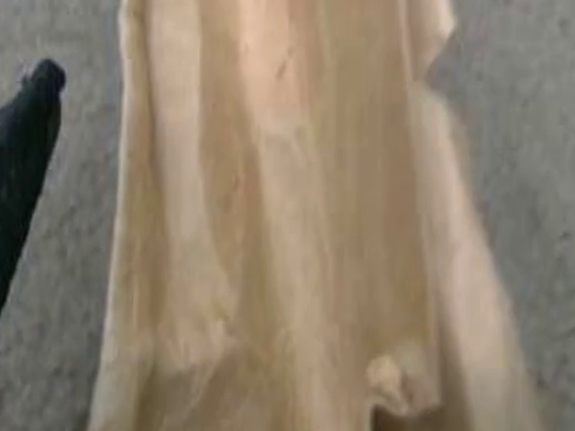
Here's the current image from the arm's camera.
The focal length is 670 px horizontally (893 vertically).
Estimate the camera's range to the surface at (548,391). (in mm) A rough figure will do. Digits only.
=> 168
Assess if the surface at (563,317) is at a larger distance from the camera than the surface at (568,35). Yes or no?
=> No.
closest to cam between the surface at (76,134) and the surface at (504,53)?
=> surface at (76,134)
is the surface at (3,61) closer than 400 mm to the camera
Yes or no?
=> Yes.
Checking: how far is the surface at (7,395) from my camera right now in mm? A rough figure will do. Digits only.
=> 145
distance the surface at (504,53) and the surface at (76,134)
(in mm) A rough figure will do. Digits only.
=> 127
